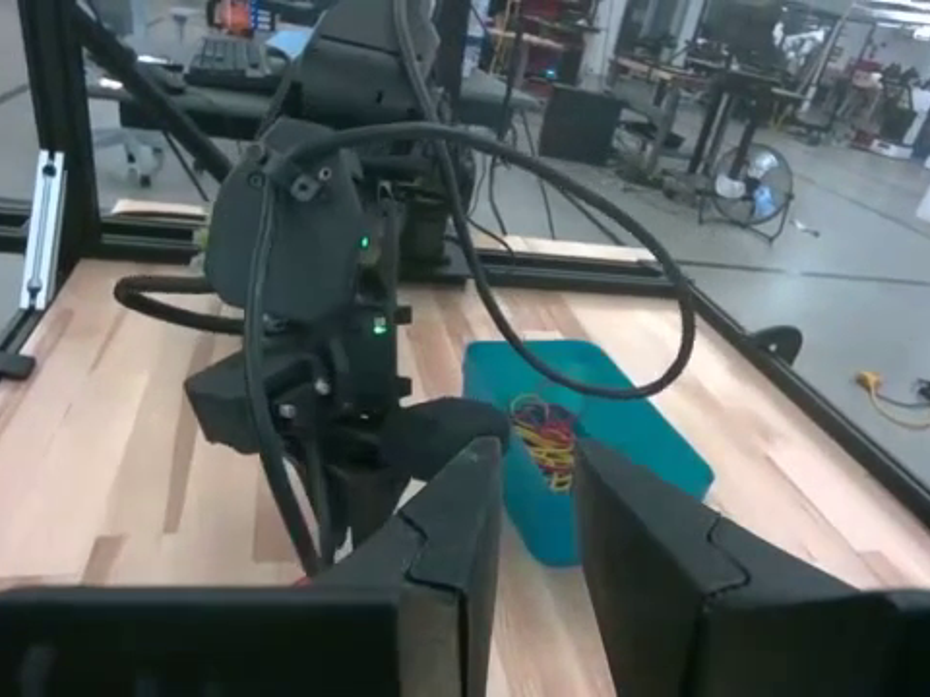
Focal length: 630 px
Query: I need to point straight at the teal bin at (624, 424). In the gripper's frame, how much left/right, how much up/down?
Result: 10.4 centimetres to the right and 17.6 centimetres down
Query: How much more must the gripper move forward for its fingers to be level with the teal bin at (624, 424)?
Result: 35.8 centimetres
